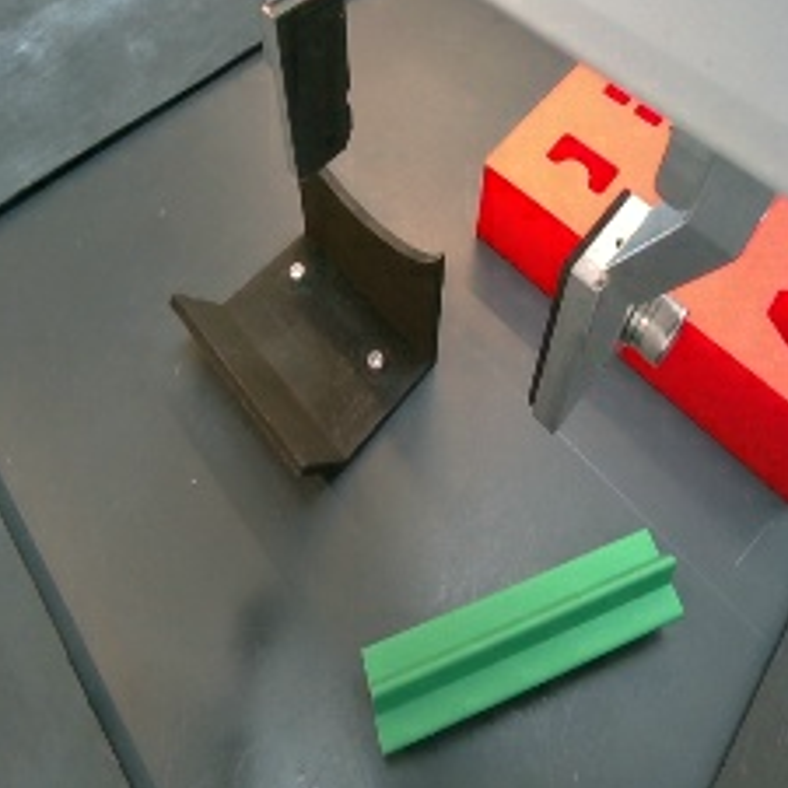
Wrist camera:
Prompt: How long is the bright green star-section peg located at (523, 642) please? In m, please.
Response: 0.149 m.

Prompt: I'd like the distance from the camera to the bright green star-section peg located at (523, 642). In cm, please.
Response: 24.6 cm.

